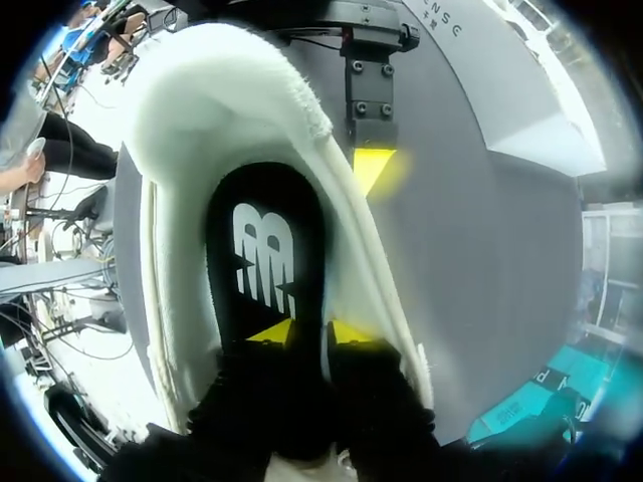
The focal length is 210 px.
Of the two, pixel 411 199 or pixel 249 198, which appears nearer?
pixel 249 198

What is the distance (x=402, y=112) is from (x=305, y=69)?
0.087 metres

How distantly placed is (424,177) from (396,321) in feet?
0.367

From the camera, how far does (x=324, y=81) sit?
0.134m

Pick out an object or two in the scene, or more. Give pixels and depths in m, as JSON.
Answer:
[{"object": "black insole", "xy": [257, 251], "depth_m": 0.106}]

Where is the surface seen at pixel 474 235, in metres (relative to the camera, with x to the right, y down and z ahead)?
(0.129, -0.005, 0.136)

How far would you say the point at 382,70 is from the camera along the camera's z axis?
6.8cm

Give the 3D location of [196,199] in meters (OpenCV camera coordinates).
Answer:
(-0.059, -0.021, 0.092)

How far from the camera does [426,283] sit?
0.449ft

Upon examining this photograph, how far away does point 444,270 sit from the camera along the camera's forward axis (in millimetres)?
137

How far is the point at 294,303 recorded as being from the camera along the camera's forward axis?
0.111 meters

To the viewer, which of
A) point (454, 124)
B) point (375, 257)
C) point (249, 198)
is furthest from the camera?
point (454, 124)

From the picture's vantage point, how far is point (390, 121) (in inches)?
3.12

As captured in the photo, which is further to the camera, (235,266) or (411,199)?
(411,199)

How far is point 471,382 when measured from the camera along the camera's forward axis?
14.0cm

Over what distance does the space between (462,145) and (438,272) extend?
11.0cm

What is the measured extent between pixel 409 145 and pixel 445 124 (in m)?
0.049

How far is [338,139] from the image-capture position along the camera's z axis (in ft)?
0.446
